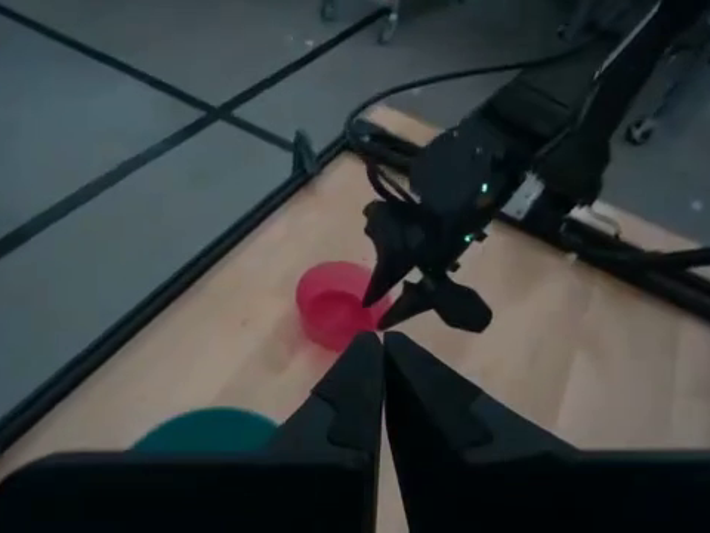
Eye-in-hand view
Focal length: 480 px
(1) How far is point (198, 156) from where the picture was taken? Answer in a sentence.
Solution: The range from the camera to point (198, 156) is 78.9 inches.
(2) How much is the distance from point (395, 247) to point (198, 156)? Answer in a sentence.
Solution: The vector from point (395, 247) to point (198, 156) has a length of 69.9 inches.
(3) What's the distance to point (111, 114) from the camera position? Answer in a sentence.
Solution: Along the camera's viewing axis, point (111, 114) is 82.7 inches out.
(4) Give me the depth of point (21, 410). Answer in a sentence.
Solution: The camera is separated from point (21, 410) by 18.4 inches.
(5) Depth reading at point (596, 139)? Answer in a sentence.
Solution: Point (596, 139) appears at a camera distance of 24.5 inches.
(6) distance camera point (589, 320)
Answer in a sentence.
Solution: Along the camera's viewing axis, point (589, 320) is 27.6 inches out.
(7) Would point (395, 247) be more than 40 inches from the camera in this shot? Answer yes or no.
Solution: No.
